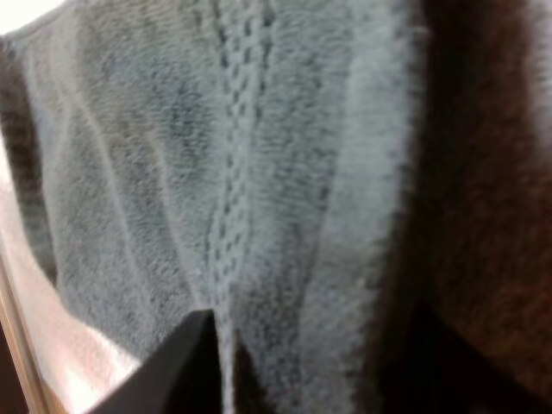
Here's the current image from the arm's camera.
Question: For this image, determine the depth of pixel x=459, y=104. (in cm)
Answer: 10.2

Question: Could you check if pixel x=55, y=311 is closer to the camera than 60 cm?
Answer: yes

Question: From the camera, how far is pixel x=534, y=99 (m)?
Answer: 0.094

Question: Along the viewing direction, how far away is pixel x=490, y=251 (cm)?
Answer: 10.6

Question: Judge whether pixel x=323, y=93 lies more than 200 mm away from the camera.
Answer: no

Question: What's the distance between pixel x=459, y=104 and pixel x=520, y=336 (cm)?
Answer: 4.8

